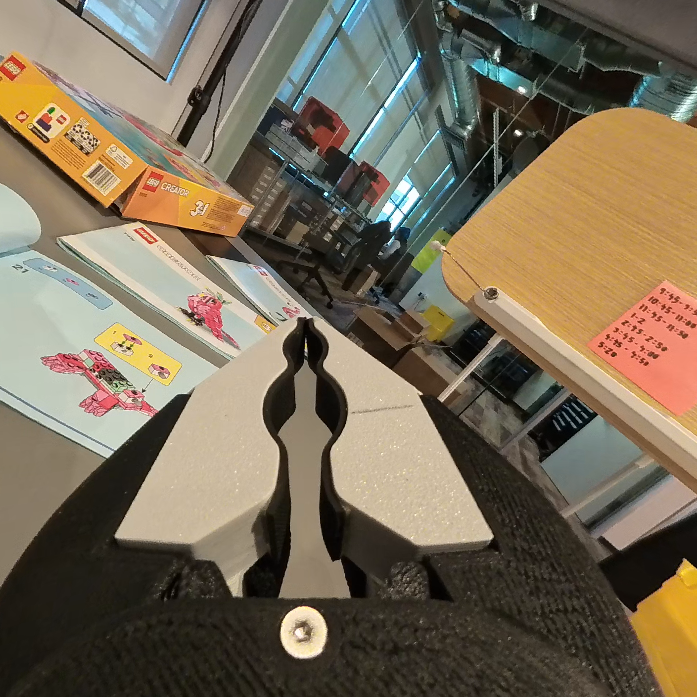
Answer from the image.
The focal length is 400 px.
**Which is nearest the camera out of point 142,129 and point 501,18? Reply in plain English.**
I'd say point 142,129.

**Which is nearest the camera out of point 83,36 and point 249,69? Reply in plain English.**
I'd say point 83,36.

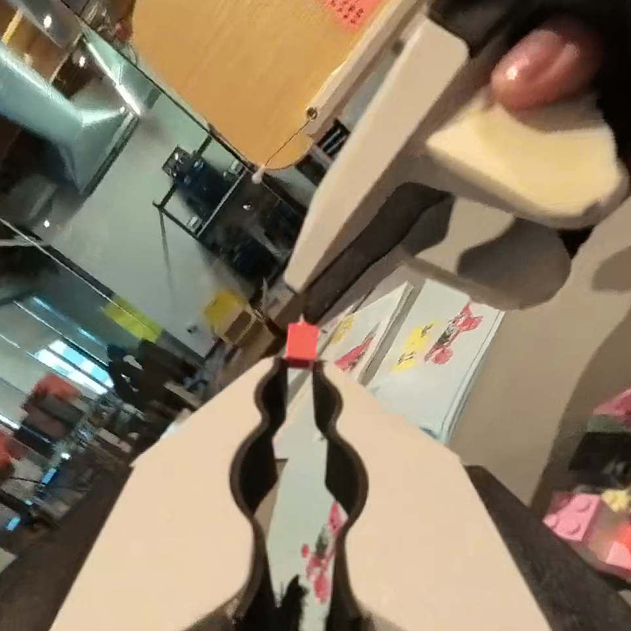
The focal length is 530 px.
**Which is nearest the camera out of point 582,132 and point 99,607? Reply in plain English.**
I'd say point 99,607.

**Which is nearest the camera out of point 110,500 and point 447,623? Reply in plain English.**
I'd say point 447,623.

